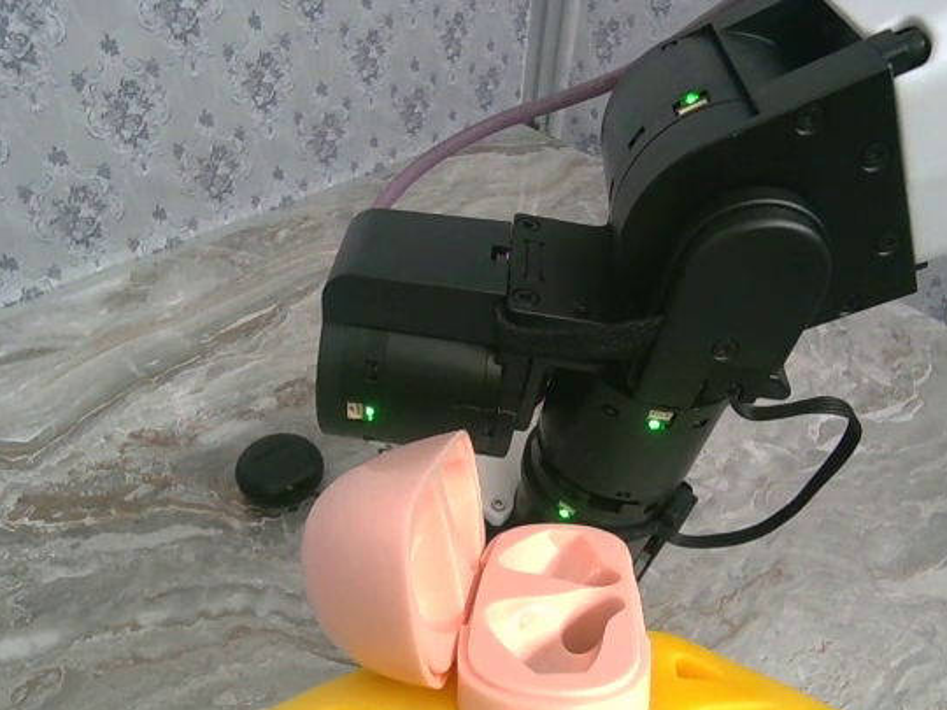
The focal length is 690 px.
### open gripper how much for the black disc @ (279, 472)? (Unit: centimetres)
4.9 centimetres

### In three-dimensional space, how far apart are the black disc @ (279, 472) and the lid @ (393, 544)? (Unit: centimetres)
35.9 centimetres

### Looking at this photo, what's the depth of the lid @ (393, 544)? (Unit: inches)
2.5 inches

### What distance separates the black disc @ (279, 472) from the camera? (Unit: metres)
0.396 metres

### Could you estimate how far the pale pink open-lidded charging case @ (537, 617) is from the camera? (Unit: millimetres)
77 millimetres

